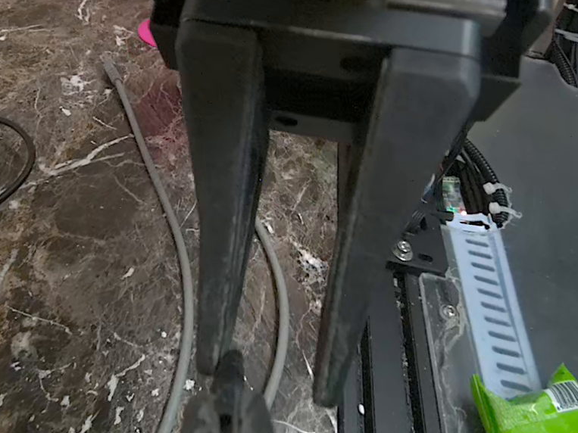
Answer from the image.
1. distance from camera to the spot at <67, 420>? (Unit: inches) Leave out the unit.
11.0
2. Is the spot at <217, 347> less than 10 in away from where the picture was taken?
yep
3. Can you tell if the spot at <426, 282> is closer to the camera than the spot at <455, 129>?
nope
